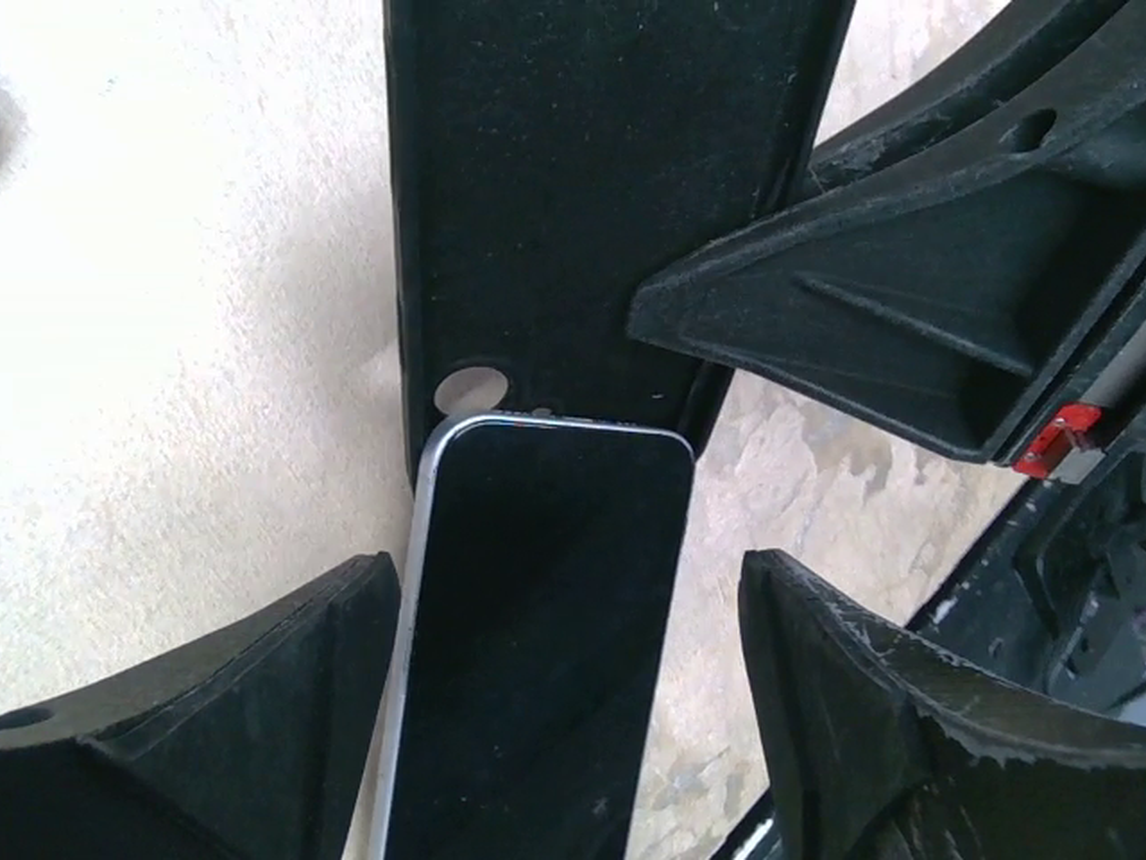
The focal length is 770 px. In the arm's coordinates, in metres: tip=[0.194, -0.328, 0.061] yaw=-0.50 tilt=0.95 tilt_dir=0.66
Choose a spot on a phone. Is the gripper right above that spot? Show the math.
Phone: at (550, 493)
Going straight down, the gripper lands at: (511, 548)
Error right in the image ≈ 0.009 m
Error up in the image ≈ 0.012 m
Image right, in the arm's axes = (cos(yaw), sin(yaw)) = (cos(-0.50), sin(-0.50)) = (0.878, -0.479)
Image up, in the arm's axes = (-sin(yaw), cos(yaw)) = (0.479, 0.878)
Move = error right × image right + error up × image up = 0.009 × (0.878, -0.479) + 0.012 × (0.479, 0.878) = (0.014, 0.006) m
Goal = tip + move = (0.194, -0.328) + (0.014, 0.006) = (0.208, -0.322) m
Distance to move = √(0.014² + 0.006²) = 0.015 m
Lined up (within 0.02 m)? 0.015 < 0.02, so yes
